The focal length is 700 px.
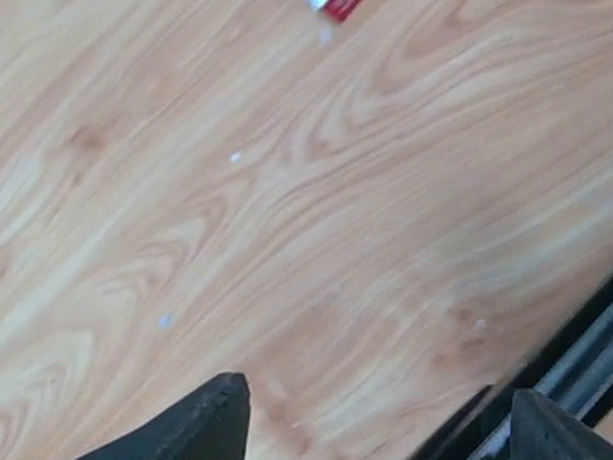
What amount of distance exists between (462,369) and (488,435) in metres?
0.026

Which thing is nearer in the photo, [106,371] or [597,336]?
[597,336]

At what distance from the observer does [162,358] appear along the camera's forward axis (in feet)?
1.093

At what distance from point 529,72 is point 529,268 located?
0.069 meters

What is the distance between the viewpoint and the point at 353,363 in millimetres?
276

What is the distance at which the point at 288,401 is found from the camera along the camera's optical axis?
11.47 inches

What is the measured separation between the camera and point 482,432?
0.787 feet

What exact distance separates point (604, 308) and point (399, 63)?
12.2 cm

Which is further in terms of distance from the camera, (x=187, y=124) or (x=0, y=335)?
(x=0, y=335)

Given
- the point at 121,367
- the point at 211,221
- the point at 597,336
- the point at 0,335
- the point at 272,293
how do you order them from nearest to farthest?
the point at 597,336 → the point at 272,293 → the point at 211,221 → the point at 121,367 → the point at 0,335

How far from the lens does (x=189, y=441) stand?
10.9cm

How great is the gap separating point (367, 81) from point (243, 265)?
0.094 metres

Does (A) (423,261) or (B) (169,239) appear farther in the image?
(B) (169,239)

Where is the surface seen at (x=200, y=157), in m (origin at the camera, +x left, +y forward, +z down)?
(0.047, 0.331, -0.032)

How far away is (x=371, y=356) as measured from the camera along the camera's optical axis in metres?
0.272

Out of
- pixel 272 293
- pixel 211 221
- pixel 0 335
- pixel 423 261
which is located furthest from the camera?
pixel 0 335

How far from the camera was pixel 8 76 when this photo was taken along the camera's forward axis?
41.7 cm

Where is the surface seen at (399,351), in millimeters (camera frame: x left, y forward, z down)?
(-36, 265, 47)

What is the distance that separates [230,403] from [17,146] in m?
0.317

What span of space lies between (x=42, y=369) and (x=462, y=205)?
0.811 feet

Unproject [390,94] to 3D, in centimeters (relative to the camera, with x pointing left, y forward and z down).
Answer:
(-3.3, 27.9, -5.2)

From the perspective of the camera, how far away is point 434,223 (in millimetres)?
263

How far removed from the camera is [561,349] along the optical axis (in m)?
0.230
